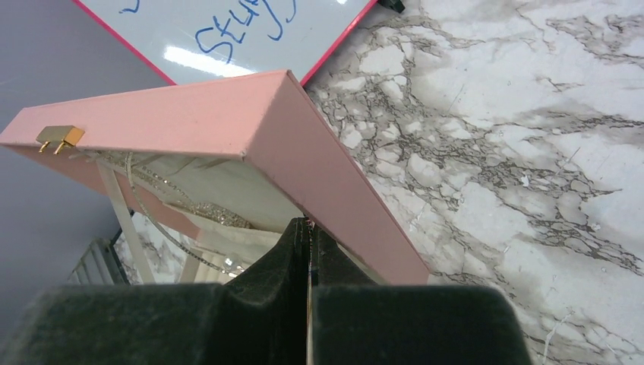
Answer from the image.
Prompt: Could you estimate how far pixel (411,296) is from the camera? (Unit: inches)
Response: 1.3 inches

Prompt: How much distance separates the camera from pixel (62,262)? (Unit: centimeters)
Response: 57.6 centimeters

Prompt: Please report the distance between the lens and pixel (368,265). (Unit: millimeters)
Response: 137 millimeters

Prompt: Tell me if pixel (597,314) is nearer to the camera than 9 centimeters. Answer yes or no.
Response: No

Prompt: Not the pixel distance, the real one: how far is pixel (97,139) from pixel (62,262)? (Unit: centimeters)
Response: 61.1 centimeters

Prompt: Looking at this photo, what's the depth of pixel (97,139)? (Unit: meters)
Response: 0.122 meters

